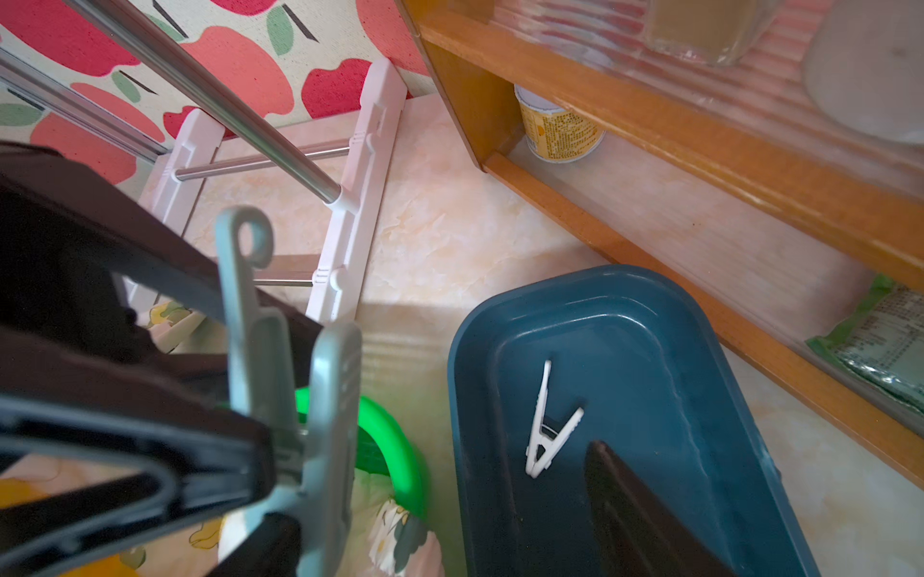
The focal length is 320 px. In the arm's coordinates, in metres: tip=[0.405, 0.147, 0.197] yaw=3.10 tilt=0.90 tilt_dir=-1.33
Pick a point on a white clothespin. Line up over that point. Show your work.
White clothespin: at (545, 424)
Spot straight below the gripper: (540, 437)
Error right in the image ≈ 0.004 m
Error up in the image ≈ 0.008 m
Image right, in the arm's axes = (cos(yaw), sin(yaw)) = (cos(3.10), sin(3.10)) = (-0.999, 0.042)
Image up, in the arm's axes = (-sin(yaw), cos(yaw)) = (-0.042, -0.999)
Move = error right · image right + error up · image up = 0.004 · (-0.999, 0.042) + 0.008 · (-0.042, -0.999) = (-0.004, -0.008) m
Target = tip + move = (0.405, 0.147) + (-0.004, -0.008) = (0.401, 0.139) m
Length of the move = √((-0.004)² + (-0.008)²) = 0.009 m
Lined up already (within 0.02 m)? 0.009 < 0.02, so yes
